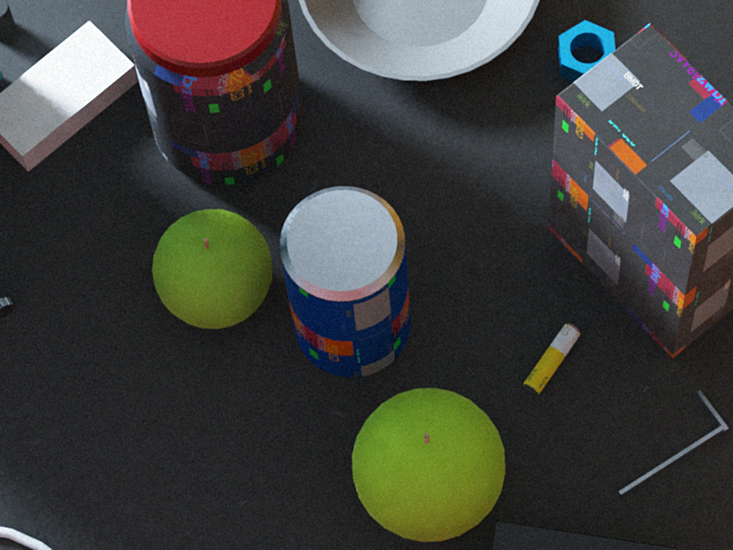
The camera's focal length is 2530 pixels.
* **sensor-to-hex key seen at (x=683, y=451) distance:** 1.4 m
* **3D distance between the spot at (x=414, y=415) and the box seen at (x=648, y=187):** 0.2 m
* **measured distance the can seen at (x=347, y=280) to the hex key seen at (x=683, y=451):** 0.2 m
